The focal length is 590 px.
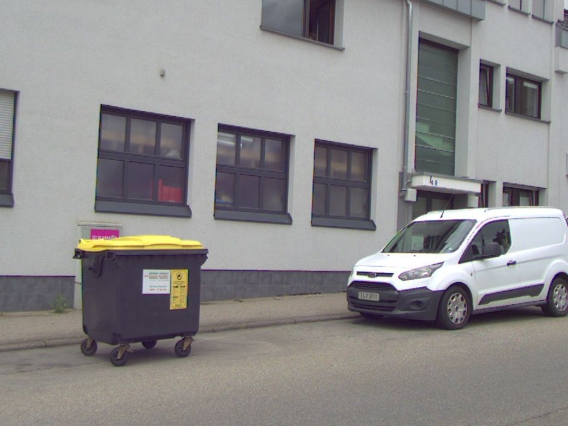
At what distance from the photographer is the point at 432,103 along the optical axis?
51.3 feet

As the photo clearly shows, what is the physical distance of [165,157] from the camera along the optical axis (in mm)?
10996

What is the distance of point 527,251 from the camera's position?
33.9 ft

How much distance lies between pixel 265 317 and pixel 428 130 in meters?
8.35

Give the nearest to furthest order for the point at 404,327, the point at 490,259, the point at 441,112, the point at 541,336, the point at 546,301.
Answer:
the point at 541,336 < the point at 404,327 < the point at 490,259 < the point at 546,301 < the point at 441,112

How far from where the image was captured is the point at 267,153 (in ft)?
41.7

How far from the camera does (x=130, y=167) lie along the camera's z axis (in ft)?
34.5

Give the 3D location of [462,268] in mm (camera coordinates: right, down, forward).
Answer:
(2619, 799, 9285)

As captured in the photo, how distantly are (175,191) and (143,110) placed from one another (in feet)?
5.26

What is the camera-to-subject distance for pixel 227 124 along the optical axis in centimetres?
1181

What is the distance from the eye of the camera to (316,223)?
42.5 feet

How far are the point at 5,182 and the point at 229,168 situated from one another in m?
4.39

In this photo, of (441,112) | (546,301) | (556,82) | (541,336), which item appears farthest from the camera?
(556,82)

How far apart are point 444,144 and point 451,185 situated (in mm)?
1542

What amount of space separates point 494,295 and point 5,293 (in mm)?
7717

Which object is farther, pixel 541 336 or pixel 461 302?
pixel 461 302

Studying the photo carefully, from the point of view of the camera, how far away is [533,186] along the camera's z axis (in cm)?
1808

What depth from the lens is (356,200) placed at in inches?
561

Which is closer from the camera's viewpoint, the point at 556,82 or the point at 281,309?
the point at 281,309

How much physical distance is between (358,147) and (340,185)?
1.01m

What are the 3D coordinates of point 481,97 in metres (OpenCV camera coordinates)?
(5.26, -3.01, 16.86)

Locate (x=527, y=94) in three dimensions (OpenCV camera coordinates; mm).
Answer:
(7025, -3348, 18434)

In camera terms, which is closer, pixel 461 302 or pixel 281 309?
pixel 461 302
